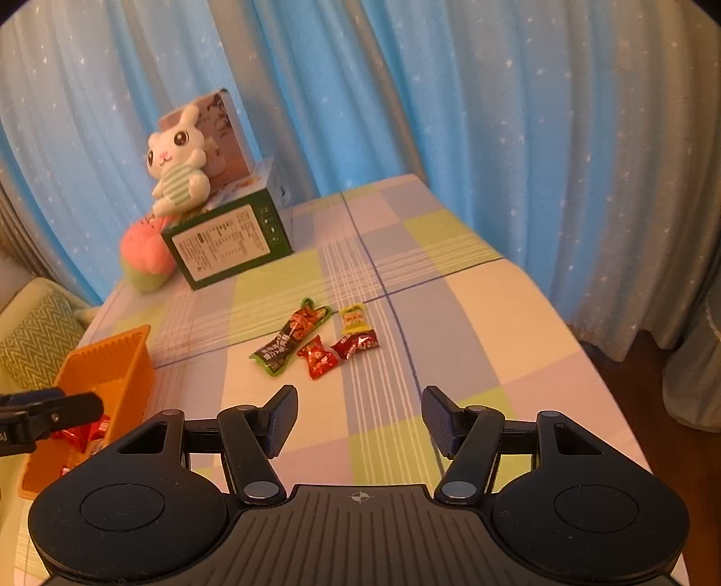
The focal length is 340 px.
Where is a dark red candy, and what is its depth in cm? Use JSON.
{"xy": [356, 345], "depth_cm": 35.9}
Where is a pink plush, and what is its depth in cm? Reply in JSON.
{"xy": [144, 259], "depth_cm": 55.2}
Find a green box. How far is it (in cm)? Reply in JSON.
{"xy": [227, 245], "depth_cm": 52.8}
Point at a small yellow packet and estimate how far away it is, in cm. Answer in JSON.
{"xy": [353, 318], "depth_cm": 39.7}
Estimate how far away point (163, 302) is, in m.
0.568
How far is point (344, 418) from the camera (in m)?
0.311
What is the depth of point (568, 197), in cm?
76.8
